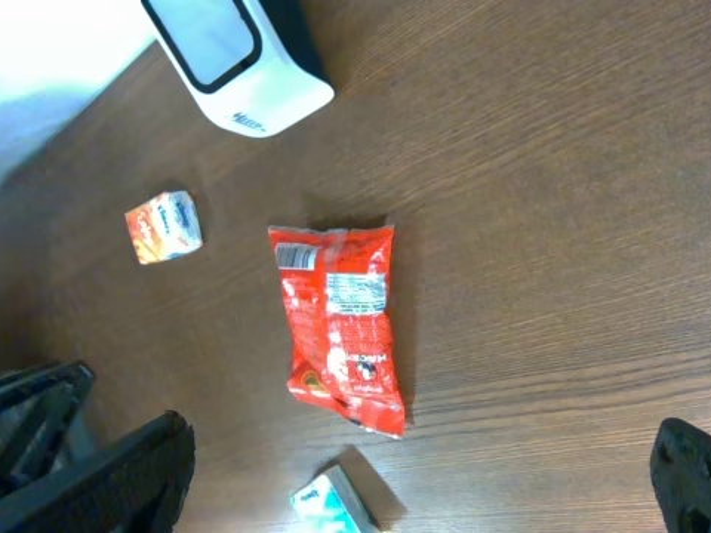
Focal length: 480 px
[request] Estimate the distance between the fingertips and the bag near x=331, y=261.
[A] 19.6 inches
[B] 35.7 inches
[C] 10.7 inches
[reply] [C]
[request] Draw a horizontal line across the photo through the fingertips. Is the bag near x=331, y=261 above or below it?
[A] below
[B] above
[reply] [B]
